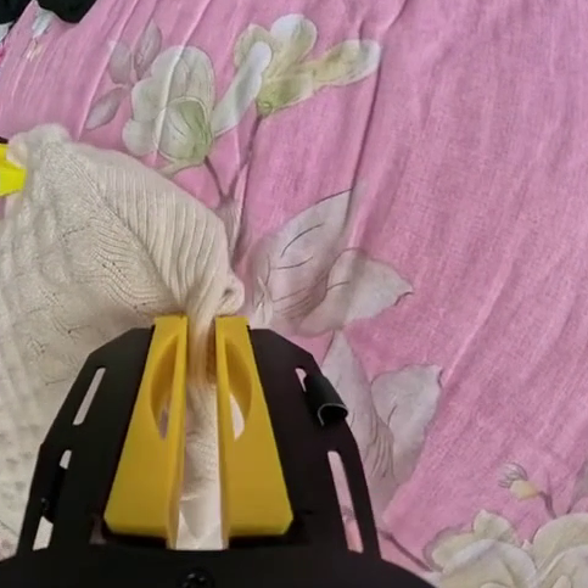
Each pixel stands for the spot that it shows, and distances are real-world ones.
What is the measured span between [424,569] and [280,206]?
21.7 centimetres

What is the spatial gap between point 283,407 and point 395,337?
0.093 metres

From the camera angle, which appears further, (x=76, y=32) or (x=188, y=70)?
(x=76, y=32)

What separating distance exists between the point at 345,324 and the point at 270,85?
132mm

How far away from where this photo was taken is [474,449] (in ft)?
0.476

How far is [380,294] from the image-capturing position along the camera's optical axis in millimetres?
160

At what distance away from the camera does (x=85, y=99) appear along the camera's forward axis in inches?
9.16

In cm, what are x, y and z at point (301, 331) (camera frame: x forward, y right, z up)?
(18.0, 0.4, -2.0)

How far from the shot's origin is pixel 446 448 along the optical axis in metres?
0.151

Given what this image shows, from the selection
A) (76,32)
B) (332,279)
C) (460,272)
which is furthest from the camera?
(76,32)

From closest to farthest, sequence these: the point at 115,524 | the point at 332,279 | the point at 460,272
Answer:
the point at 115,524 < the point at 460,272 < the point at 332,279

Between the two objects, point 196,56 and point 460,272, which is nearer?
point 460,272

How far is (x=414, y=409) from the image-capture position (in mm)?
158

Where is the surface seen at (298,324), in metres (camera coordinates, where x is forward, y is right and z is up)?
(0.181, 0.003, -0.016)

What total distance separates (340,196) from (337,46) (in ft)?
0.269

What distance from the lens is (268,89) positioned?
170 millimetres

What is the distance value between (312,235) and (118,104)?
186mm

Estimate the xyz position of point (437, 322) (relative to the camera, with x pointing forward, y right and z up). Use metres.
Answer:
(0.150, 0.065, -0.012)

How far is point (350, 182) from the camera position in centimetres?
16.0

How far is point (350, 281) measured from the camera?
6.54 inches

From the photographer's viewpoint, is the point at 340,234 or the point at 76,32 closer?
the point at 340,234

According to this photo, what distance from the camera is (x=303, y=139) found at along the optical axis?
0.543ft

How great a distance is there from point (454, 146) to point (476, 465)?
0.142m
